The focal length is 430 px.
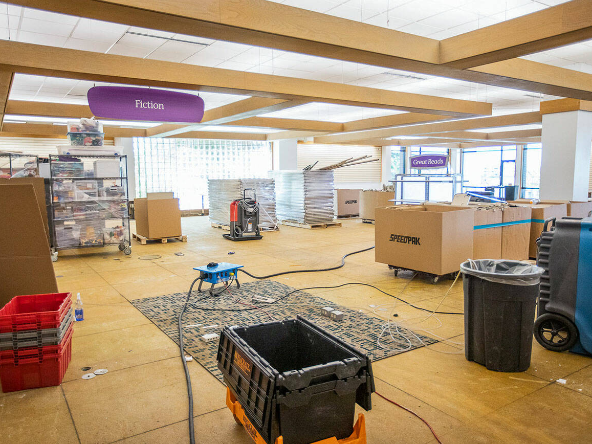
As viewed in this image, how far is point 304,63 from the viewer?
22.4 ft

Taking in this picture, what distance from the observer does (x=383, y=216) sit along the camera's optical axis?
20.0 ft

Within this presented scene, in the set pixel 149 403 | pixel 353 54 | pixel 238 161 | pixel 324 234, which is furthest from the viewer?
pixel 238 161

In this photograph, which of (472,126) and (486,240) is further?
(472,126)

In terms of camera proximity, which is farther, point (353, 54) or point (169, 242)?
point (169, 242)

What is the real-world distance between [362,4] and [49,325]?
13.9ft

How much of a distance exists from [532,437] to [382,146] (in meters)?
18.9

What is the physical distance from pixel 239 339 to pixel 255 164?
15.8m

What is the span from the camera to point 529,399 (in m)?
2.79

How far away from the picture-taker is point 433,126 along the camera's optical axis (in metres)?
12.2

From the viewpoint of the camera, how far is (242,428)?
2519 mm

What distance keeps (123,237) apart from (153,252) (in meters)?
0.63

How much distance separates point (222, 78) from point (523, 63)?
3.94 m

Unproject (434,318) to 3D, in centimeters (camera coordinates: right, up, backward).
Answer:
(141, -98, -438)

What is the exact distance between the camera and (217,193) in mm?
12361

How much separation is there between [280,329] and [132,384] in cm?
124

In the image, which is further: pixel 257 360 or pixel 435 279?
pixel 435 279

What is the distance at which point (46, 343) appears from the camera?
2986mm

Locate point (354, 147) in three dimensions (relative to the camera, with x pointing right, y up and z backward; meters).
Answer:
(2.69, 3.45, -19.94)

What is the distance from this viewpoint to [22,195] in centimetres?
410

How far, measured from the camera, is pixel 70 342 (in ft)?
11.3

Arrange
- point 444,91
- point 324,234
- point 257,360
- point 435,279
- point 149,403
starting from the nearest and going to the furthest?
point 257,360 → point 149,403 → point 435,279 → point 444,91 → point 324,234

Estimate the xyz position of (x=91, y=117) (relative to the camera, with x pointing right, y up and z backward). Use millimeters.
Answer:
(-4373, 2237, -9276)
